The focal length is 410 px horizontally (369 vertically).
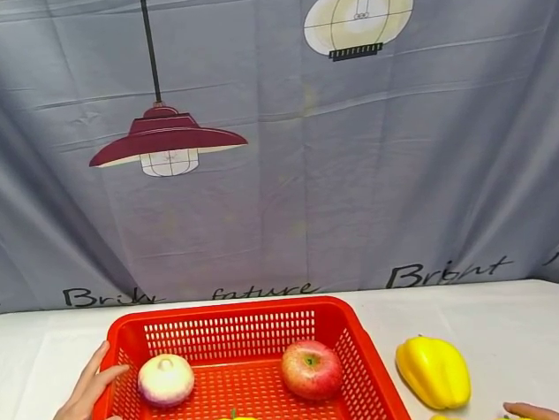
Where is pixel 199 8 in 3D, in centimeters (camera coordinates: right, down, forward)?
(-8.1, -23.8, 41.5)

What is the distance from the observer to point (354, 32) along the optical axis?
0.485 metres

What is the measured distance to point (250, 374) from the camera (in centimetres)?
65.3

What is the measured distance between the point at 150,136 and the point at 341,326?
1.289ft

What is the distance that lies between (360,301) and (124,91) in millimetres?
563

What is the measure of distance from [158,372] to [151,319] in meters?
0.079

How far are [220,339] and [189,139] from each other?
35.6 centimetres

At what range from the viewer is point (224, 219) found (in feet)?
2.054

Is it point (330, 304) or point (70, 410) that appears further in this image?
point (330, 304)

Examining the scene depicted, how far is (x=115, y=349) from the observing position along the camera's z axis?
561 mm

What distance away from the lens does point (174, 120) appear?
1.615ft

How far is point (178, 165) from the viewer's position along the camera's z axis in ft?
1.768

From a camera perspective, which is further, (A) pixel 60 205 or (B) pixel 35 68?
(A) pixel 60 205

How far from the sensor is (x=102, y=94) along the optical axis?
1.443 feet

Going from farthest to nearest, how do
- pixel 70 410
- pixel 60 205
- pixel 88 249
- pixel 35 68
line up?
pixel 88 249, pixel 60 205, pixel 70 410, pixel 35 68

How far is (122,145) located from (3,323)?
476 mm

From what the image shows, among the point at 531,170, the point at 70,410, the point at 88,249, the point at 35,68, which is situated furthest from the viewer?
the point at 531,170

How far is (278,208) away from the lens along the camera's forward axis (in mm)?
642

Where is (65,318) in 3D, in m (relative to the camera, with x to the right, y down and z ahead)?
(-0.379, 0.219, 0.705)

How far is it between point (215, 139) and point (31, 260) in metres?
0.370

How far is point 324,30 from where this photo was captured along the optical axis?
0.475m

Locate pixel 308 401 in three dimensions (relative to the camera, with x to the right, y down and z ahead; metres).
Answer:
(0.033, 0.284, 0.621)
